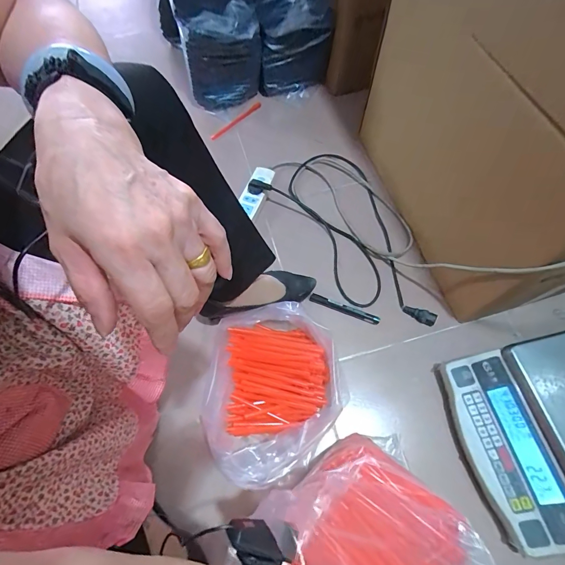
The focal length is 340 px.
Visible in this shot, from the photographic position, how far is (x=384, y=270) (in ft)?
2.42

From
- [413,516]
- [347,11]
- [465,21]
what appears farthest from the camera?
[347,11]

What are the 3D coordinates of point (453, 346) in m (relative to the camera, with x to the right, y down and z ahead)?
(0.326, 0.123, 0.649)

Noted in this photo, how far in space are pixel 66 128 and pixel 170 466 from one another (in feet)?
1.84

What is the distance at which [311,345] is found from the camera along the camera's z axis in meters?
0.62

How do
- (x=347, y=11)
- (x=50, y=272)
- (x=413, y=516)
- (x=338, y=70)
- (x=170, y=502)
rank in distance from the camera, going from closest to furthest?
(x=50, y=272) → (x=413, y=516) → (x=170, y=502) → (x=347, y=11) → (x=338, y=70)

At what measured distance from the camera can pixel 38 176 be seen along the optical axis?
0.18m

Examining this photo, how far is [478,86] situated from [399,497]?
3.221 ft

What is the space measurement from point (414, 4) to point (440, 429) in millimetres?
846

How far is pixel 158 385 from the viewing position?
491 mm

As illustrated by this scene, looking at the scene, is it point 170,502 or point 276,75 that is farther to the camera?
point 276,75

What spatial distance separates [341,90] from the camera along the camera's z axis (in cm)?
114.3

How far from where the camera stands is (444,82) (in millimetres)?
935

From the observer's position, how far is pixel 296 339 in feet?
2.05

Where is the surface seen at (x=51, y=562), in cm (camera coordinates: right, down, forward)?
(-14.9, 18.1, 21.9)

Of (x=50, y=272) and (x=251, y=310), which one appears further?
(x=251, y=310)

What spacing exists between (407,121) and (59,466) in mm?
1346

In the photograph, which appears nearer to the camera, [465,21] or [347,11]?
[465,21]

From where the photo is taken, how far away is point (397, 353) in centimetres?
65.4

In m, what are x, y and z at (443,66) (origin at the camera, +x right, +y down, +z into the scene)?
(0.412, -0.554, 0.871)

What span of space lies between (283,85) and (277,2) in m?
0.18

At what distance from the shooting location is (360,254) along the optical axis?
75.7 centimetres

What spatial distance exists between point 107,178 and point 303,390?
49.3 centimetres
